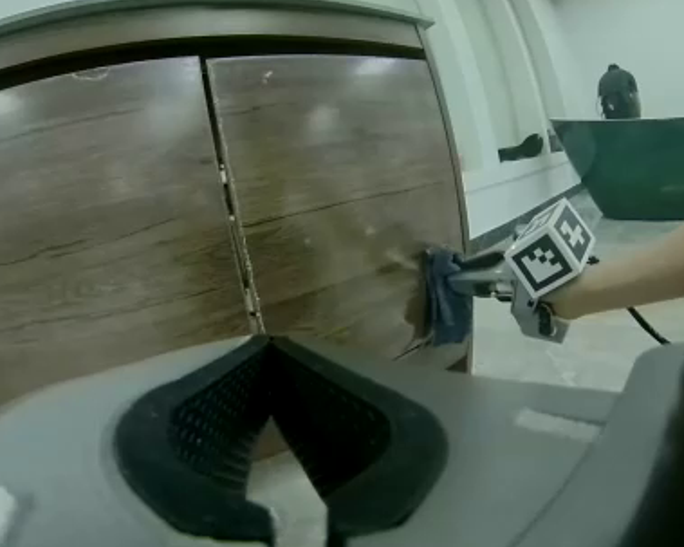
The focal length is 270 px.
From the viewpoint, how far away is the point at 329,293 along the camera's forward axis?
0.351 m

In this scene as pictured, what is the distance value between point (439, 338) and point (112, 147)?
0.524 meters

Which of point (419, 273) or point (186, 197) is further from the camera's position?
point (419, 273)

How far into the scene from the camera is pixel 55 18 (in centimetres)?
9.7

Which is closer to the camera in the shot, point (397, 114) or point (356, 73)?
point (356, 73)

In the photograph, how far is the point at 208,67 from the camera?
21.5cm

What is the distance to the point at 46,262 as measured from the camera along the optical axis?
17.0 centimetres

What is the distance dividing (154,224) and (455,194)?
1.468ft

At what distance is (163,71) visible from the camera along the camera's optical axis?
19.1 cm

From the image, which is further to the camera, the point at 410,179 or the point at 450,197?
the point at 450,197

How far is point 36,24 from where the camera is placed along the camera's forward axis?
86 mm

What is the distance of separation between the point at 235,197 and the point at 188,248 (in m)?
0.075

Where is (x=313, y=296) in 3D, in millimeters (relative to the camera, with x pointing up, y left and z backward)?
(-29, 34, -340)

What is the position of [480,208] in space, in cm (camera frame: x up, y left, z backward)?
(30.7, -73.8, -140.4)

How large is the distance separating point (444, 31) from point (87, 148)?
180.5cm

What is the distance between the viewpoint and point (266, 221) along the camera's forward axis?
0.289 m

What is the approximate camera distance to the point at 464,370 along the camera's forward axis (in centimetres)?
55.4

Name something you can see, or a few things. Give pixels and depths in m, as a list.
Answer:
- cloth [444, 296]: 0.439 m
